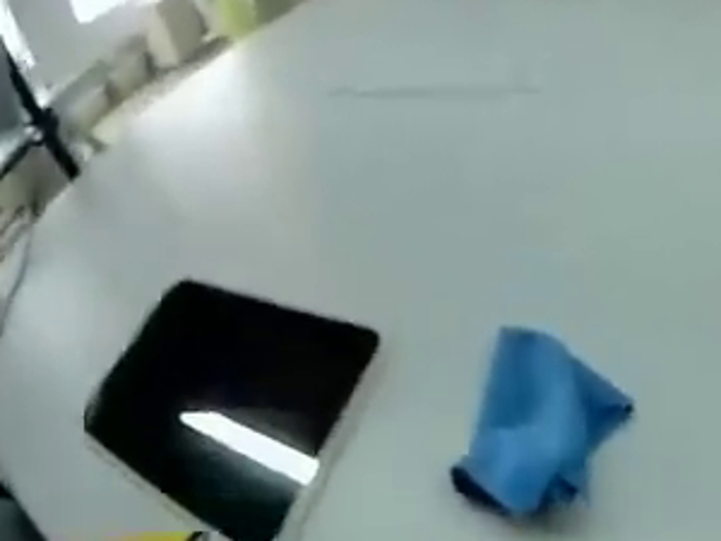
What distance is the spot at pixel <380, 458> from the camera at?
a: 26.9 centimeters
b: 16.6 centimeters
c: 10.2 centimeters
a
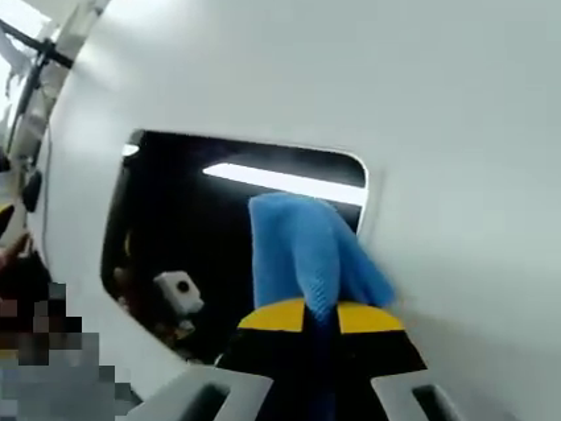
What distance is the spot at pixel <124, 140> from the camera at?
a: 60.6 centimeters
b: 39.6 centimeters
c: 25.9 centimeters
c
